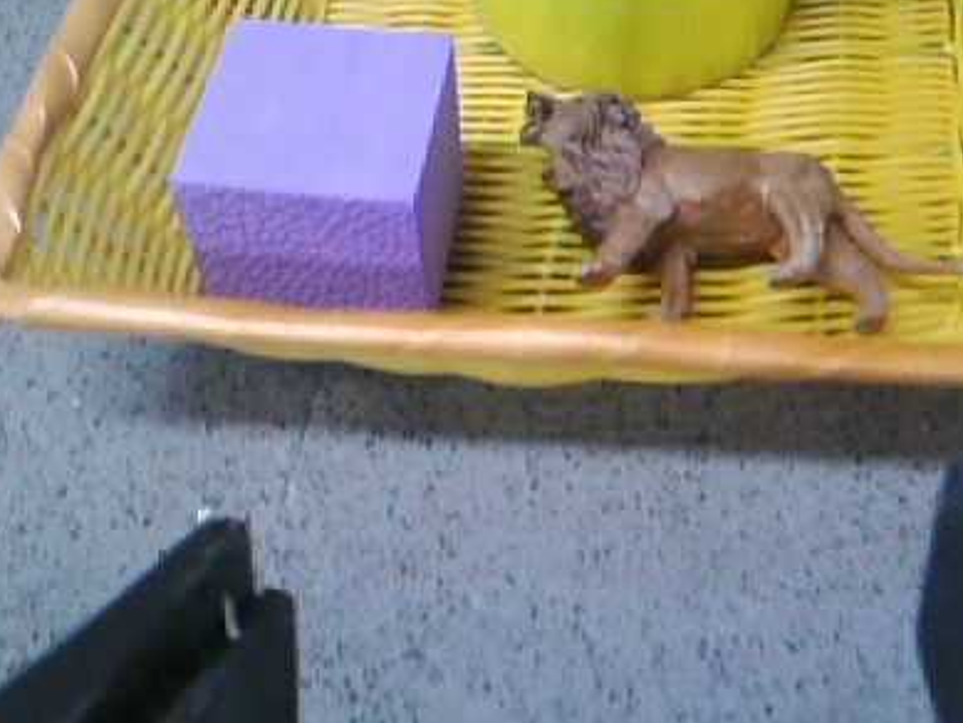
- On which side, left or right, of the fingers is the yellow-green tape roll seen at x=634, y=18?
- Right.
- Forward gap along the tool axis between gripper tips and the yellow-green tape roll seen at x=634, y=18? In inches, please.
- 10.5 inches.
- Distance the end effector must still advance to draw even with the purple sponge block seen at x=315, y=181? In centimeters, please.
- 18.2 centimeters.
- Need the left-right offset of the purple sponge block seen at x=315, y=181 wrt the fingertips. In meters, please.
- Left 0.066 meters.
